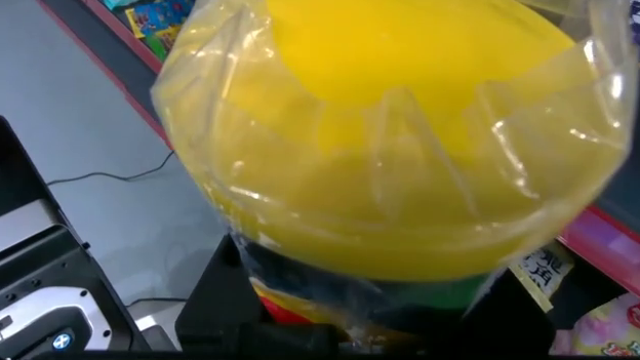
The depth of pixel column 10, row 67 is 1.5 metres.
The distance between the lens and pixel column 26, row 64 is 1.5 metres.
Looking through the camera, pixel column 165, row 255 is about 1.2 metres away.
Between pixel column 64, row 14 and pixel column 608, row 327, the lens is nearest to pixel column 608, row 327.
In camera coordinates, pixel column 58, row 18 has a depth of 1.6 metres.
From where the picture was taken, pixel column 85, row 93 is about 1.5 metres away.
